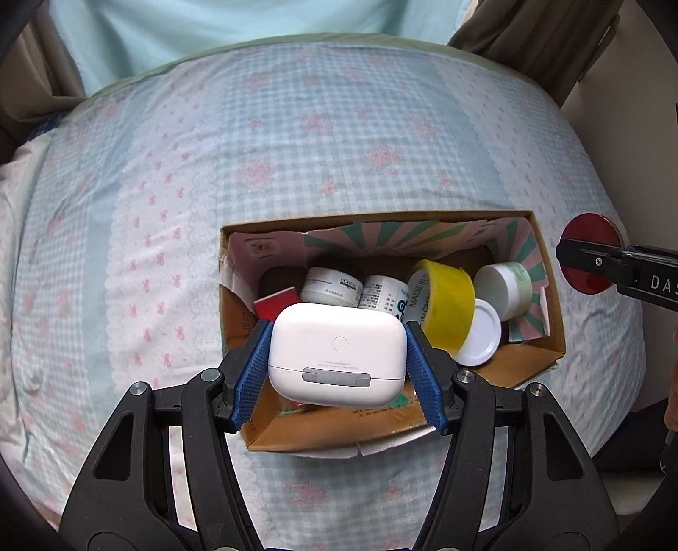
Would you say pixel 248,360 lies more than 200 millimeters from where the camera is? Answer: No.
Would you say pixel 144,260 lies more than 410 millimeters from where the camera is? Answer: No.
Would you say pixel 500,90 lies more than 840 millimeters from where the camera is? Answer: No.
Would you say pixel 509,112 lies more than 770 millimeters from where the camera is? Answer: No.
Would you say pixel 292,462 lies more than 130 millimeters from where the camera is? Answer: Yes.
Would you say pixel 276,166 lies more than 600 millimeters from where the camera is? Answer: No.
